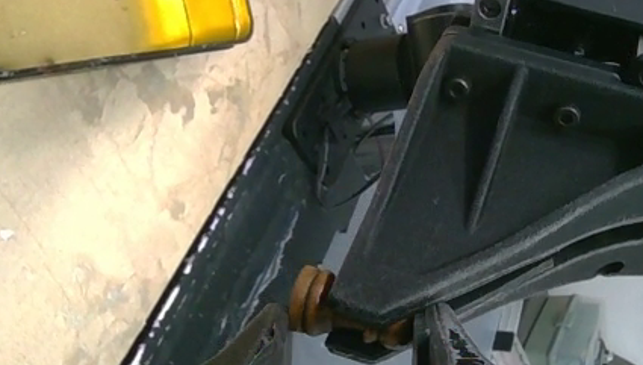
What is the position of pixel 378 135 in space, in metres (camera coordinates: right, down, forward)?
(0.054, -0.043, 0.596)

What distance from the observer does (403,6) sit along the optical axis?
67.7cm

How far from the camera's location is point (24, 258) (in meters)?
0.330

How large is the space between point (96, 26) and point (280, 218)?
189 mm

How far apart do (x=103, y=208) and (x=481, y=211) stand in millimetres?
267

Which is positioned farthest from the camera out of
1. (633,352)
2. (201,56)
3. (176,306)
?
(633,352)

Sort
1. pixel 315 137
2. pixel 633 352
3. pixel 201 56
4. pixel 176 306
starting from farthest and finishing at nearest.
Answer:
pixel 633 352, pixel 315 137, pixel 201 56, pixel 176 306

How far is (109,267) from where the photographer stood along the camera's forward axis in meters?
0.370

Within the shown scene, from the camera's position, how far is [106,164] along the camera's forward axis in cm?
37.1

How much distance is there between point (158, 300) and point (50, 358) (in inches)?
2.85

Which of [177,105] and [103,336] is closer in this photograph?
[103,336]

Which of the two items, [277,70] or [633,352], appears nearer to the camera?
[277,70]

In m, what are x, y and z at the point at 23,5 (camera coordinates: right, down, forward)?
(-0.141, -0.084, 0.331)

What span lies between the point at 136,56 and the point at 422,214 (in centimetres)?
21.6

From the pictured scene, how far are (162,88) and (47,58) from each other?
0.079m

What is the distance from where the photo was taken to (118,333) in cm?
37.2

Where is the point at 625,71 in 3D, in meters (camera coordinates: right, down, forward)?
(0.077, -0.028, 0.158)

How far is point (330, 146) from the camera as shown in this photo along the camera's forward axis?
1.752 feet

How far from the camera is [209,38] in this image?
40.3 cm

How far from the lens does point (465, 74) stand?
0.166m

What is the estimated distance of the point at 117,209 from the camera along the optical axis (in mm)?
376

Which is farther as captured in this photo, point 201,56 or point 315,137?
point 315,137

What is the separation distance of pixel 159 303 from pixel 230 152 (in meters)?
0.115
